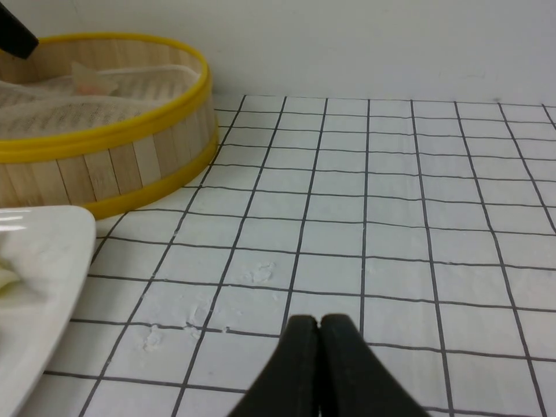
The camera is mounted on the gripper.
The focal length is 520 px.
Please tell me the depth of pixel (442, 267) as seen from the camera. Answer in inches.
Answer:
13.5 inches
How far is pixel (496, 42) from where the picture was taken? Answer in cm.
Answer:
52.9 centimeters
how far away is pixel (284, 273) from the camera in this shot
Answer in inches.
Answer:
13.7 inches
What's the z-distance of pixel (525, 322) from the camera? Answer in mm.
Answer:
299 millimeters
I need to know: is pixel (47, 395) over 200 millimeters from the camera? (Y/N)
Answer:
Y
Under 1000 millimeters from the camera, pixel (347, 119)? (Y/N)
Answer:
Y
